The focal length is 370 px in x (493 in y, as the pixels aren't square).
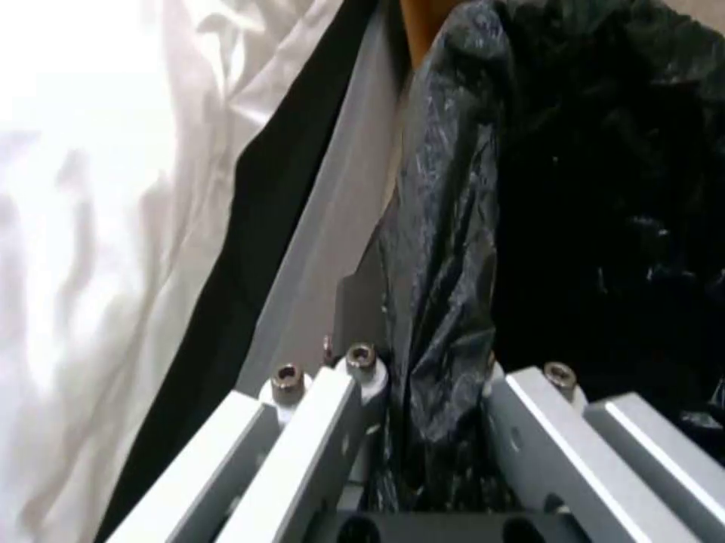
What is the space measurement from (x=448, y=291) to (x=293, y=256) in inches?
18.63

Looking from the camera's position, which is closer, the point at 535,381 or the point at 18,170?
the point at 535,381

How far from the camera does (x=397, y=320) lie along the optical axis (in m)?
0.103

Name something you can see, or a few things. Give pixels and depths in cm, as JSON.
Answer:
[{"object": "glossy black bag liner", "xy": [453, 249], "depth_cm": 10.4}]

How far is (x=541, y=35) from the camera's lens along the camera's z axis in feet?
0.432

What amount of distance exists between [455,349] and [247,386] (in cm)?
40.0

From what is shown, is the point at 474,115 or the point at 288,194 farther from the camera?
the point at 288,194

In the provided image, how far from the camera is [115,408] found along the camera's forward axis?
9.99 inches

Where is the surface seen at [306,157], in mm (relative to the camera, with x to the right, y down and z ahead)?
(-91, -141, 623)

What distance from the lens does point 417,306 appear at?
9.9cm

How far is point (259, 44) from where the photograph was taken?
1.395 ft

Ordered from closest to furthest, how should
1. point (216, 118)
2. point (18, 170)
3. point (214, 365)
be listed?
point (18, 170) → point (216, 118) → point (214, 365)

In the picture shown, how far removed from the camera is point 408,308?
10.0 cm

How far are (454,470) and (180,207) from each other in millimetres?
284

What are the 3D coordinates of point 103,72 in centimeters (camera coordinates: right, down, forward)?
(-18.0, -10.3, 25.5)

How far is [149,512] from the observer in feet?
0.208

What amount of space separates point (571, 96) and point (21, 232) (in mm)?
289

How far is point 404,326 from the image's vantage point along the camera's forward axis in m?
0.100
